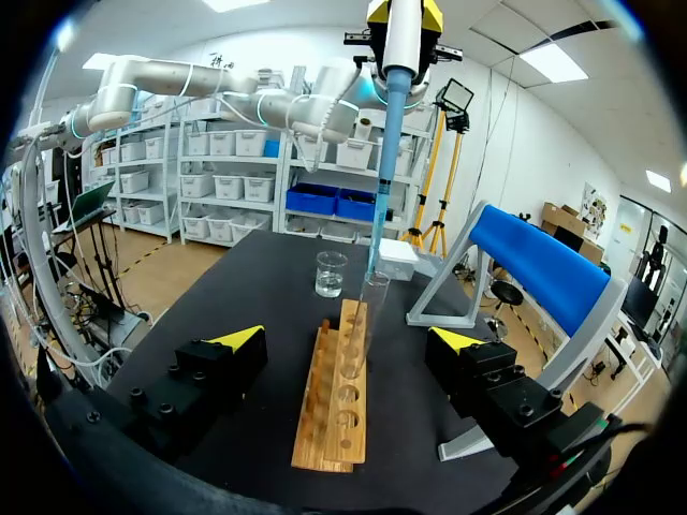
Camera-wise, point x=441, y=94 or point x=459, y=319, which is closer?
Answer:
Point x=459, y=319
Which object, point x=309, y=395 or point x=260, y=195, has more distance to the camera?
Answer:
Point x=260, y=195
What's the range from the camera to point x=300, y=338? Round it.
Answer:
0.36 m
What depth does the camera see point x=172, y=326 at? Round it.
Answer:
0.30 m
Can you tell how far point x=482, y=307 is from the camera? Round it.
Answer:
1.89 m
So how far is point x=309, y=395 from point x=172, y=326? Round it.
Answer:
0.28 m
